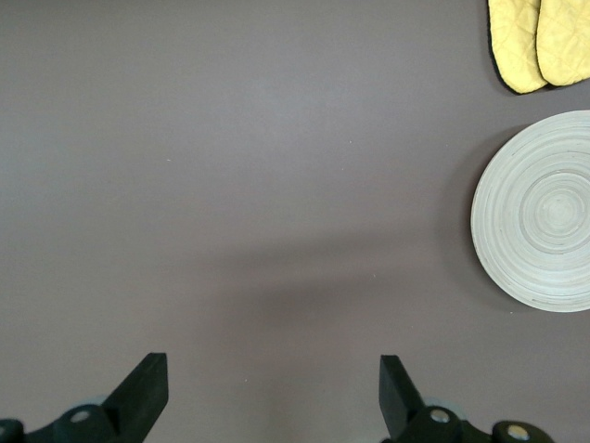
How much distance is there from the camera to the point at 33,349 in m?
0.60

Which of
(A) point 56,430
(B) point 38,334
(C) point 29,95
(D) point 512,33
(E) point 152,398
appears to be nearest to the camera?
(A) point 56,430

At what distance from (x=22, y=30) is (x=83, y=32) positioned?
0.09 m

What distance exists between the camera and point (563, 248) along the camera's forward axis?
1.790 feet

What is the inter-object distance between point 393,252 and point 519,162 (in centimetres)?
22.3

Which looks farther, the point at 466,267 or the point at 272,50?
the point at 466,267

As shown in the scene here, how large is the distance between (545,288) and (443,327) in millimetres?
164

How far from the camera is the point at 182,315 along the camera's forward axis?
587 mm

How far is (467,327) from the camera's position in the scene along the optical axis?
0.58 metres

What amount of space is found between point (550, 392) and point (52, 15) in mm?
983

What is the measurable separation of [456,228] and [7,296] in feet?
2.41

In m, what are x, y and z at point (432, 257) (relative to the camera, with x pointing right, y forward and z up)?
(0.218, 0.566, -0.057)

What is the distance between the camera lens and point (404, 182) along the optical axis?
55.0cm

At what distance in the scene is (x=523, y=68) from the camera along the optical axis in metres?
0.51

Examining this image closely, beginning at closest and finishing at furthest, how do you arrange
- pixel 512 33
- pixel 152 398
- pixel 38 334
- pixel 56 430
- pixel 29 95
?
pixel 56 430 < pixel 152 398 < pixel 512 33 < pixel 29 95 < pixel 38 334

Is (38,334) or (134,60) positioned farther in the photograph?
(38,334)

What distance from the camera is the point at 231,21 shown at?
0.52 m

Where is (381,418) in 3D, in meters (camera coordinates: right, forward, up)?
(0.149, 0.607, -0.338)

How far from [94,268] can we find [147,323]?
0.12 meters

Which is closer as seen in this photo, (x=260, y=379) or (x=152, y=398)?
(x=152, y=398)

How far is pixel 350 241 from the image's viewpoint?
1.848ft

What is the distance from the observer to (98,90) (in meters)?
0.54

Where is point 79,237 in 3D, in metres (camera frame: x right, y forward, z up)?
(-0.345, 0.573, -0.025)
